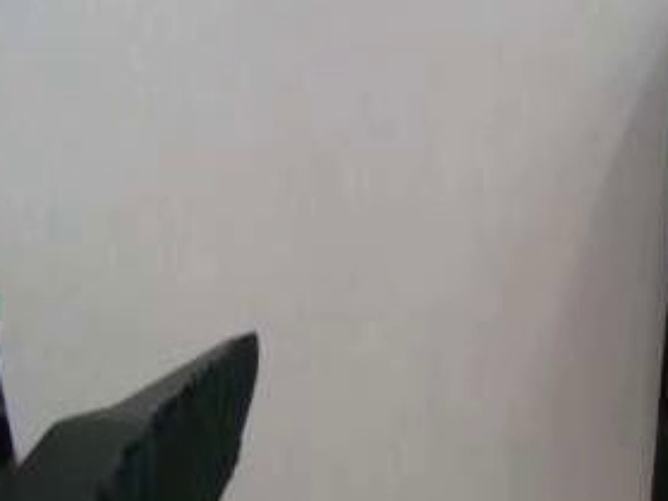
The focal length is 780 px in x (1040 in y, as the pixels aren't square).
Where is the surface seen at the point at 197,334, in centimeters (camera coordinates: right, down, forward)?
(-8.5, 4.2, 53.4)

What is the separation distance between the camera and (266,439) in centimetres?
53.8

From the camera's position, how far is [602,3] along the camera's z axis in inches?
18.36

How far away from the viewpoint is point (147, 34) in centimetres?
50.9

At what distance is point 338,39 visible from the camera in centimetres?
49.3

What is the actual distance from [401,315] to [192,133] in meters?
0.15

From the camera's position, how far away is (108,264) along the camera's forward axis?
534 millimetres

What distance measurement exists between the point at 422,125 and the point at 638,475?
23.2cm

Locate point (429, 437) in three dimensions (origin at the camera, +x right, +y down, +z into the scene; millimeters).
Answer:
(65, 95, 522)

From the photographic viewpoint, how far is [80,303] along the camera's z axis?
1.773ft

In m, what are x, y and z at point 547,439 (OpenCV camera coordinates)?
(0.145, 0.096, 0.511)

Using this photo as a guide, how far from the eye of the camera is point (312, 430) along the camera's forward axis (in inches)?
20.97

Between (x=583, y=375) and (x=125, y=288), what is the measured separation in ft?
0.98

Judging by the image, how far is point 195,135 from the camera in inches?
20.26

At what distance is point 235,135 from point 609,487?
30.2 cm

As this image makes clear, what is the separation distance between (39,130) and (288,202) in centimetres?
15.2

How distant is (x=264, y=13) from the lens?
0.50 meters

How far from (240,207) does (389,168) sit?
95mm
